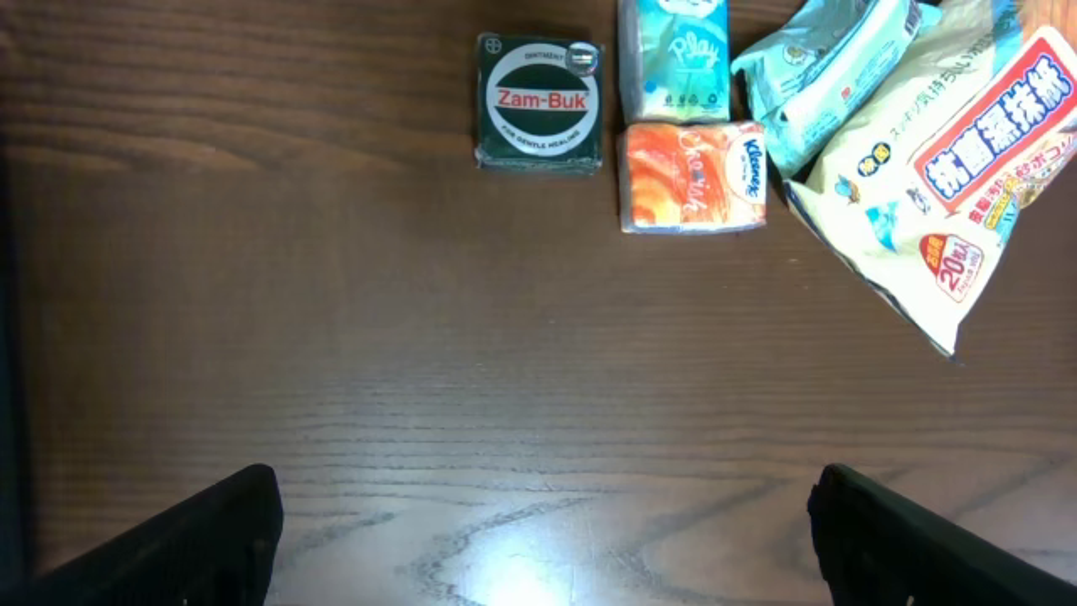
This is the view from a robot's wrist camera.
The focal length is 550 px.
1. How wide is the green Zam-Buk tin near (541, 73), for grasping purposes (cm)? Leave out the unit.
6.1
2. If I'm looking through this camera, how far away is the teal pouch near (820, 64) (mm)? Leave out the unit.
270
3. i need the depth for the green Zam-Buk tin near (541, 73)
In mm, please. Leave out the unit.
270
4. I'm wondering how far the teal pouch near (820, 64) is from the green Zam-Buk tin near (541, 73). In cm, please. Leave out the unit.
13.9
